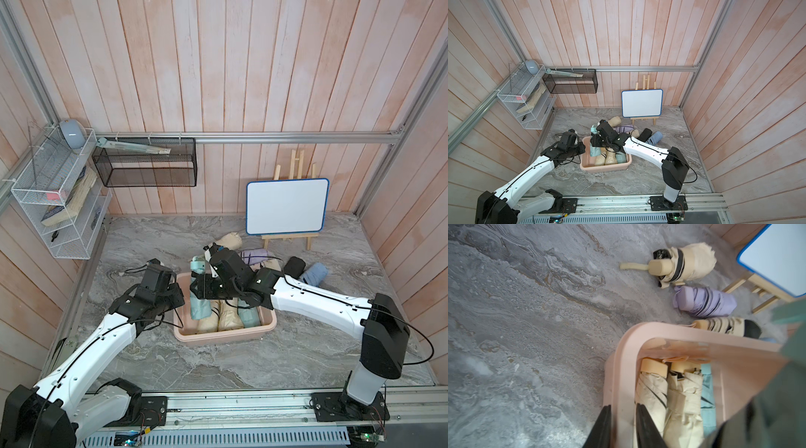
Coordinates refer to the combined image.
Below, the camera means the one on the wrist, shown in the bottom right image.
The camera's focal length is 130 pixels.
(1) Quick one: lateral offset from the jaws to the lilac umbrella @ (705, 302)? Give it in centimeters.
Solution: 18.3 to the right
(2) Which way, up or down in the wrist camera picture, should the jaws move so they point straight at the lilac umbrella @ (705, 302)?
Solution: up
(3) Along the gripper's forward direction, how far do the fingertips have left to the lilac umbrella @ (705, 302)? Give it in centimeters. Just the number.
Solution: 22.1
